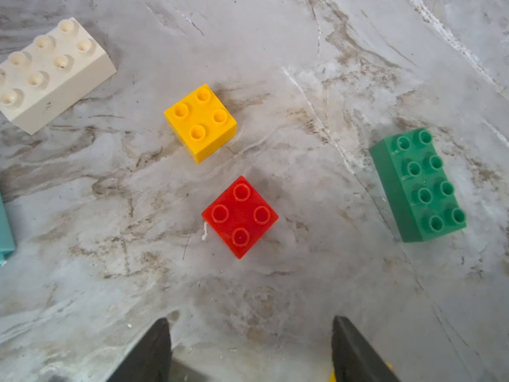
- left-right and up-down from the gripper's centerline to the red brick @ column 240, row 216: Left by 8 millimetres and up by 3 millimetres.
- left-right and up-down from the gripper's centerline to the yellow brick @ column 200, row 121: Left by 33 millimetres and up by 43 millimetres.
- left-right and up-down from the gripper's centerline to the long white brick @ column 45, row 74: Left by 120 millimetres and up by 68 millimetres.
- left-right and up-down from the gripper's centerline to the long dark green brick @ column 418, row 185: Right by 102 millimetres and up by 9 millimetres.
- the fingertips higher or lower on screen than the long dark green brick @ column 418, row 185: Lower.
